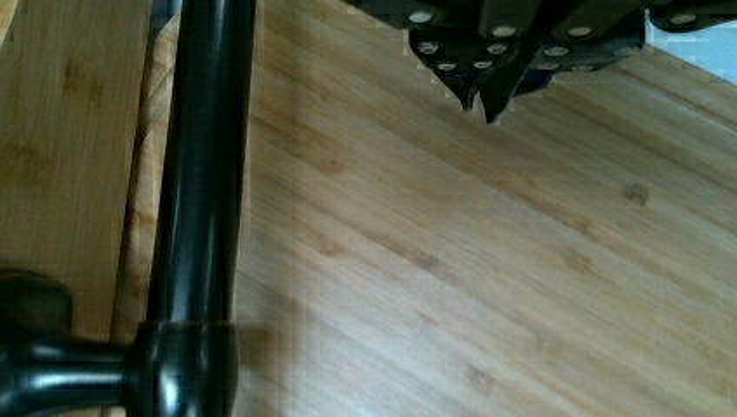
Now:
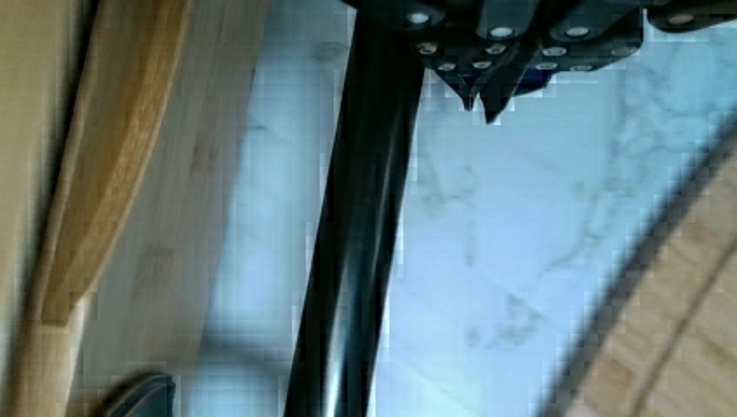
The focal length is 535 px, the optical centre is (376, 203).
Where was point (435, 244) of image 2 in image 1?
out of view
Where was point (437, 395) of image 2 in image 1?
out of view
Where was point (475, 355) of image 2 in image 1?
out of view
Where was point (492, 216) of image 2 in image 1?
out of view
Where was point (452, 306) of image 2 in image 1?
out of view
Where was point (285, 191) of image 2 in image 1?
out of view
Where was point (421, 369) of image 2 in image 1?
out of view
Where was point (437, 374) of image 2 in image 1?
out of view
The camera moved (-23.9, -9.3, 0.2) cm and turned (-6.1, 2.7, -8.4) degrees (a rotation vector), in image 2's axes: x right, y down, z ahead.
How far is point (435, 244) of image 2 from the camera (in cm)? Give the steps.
In image 1: out of view, so can't triangulate
Depth ≈ 23.0 cm
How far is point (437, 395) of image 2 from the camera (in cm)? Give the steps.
In image 1: out of view, so can't triangulate
Depth ≈ 22.3 cm
